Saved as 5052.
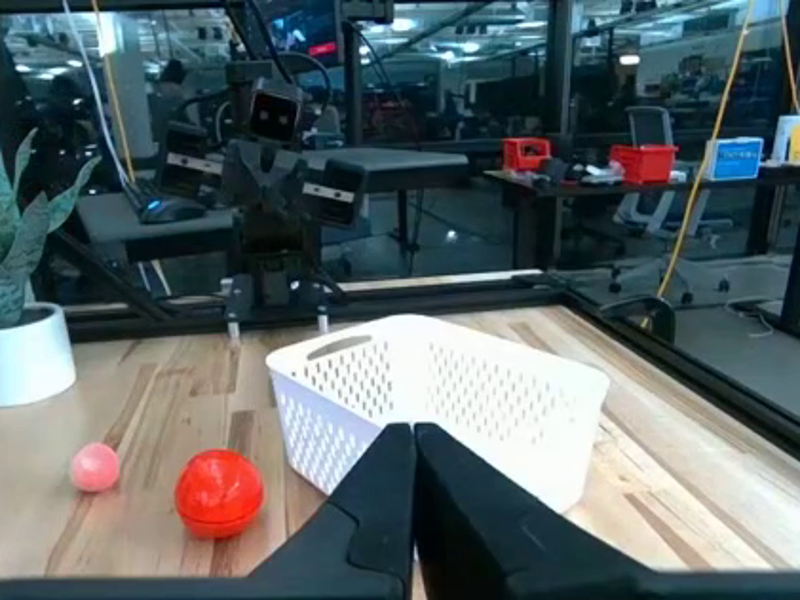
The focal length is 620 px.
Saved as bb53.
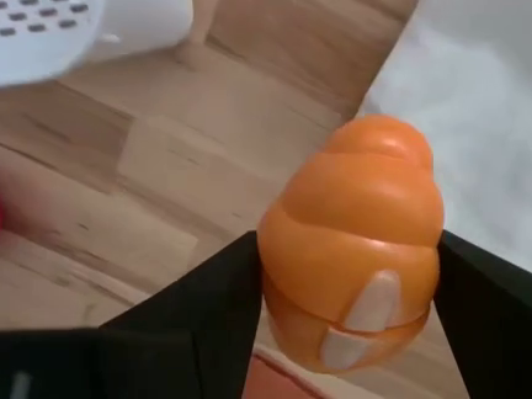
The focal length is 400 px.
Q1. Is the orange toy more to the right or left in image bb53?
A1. right

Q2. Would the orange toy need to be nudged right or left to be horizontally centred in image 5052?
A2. right

